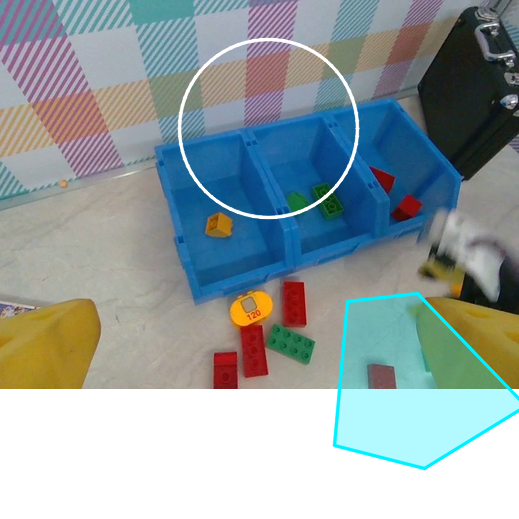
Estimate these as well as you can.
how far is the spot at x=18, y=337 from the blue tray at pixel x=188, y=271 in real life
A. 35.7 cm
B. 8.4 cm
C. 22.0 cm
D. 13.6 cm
A
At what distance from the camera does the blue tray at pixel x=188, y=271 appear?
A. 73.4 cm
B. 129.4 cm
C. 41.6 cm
C
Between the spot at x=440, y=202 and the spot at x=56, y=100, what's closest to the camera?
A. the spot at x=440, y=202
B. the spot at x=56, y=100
B
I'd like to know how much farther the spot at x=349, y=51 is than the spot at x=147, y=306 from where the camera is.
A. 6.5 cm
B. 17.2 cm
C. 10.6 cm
B
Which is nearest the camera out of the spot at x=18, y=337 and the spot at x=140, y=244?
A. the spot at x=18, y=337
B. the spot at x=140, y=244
A
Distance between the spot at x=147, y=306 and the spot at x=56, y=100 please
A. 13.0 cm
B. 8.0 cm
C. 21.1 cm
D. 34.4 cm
D
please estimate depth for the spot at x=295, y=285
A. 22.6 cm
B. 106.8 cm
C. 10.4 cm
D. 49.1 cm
D
